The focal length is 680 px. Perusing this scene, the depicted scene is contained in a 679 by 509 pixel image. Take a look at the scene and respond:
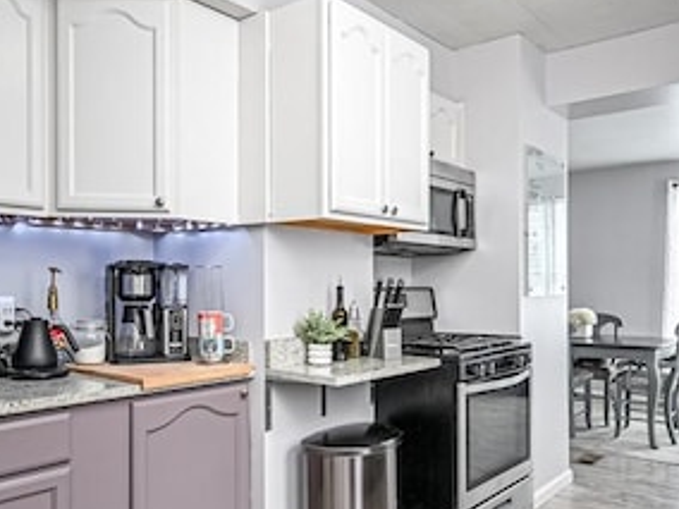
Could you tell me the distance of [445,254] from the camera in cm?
378

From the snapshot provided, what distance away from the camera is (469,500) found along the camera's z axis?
9.30ft

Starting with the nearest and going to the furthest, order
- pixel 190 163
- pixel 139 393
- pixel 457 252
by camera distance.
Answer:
pixel 139 393
pixel 190 163
pixel 457 252

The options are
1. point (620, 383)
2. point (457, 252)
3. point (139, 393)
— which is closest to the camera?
point (139, 393)

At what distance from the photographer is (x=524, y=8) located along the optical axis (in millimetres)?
3428

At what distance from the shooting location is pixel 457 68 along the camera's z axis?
3948mm

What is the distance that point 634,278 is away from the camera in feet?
22.8

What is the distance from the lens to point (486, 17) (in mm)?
3526

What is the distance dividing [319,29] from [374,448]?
5.04ft

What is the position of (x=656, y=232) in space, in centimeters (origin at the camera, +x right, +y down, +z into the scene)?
(312, -18, 683)

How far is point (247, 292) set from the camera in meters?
2.65

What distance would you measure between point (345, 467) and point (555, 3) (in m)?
2.39

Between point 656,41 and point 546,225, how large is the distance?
41.9 inches

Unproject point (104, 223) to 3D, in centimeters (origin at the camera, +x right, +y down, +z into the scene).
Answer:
(-90, -11, 260)

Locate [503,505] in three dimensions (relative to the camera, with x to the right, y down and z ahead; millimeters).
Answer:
(770, 1188, 3101)

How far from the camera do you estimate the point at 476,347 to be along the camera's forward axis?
10.1 feet

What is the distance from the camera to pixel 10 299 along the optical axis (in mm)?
2378

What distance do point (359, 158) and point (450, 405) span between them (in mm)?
1089

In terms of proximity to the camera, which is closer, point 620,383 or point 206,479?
point 206,479

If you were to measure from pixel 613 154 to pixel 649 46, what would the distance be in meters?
2.89

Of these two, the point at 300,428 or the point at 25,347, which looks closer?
the point at 25,347

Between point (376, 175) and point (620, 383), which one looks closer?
point (376, 175)

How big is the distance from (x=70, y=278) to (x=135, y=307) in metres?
0.29
